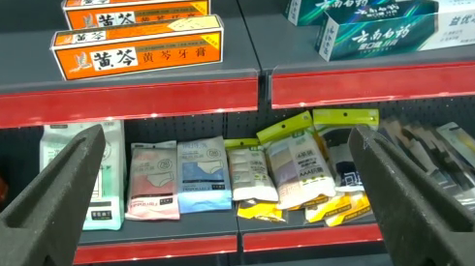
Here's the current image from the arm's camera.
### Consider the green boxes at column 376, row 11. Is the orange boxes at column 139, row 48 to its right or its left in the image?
left

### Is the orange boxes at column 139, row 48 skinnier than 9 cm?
Yes

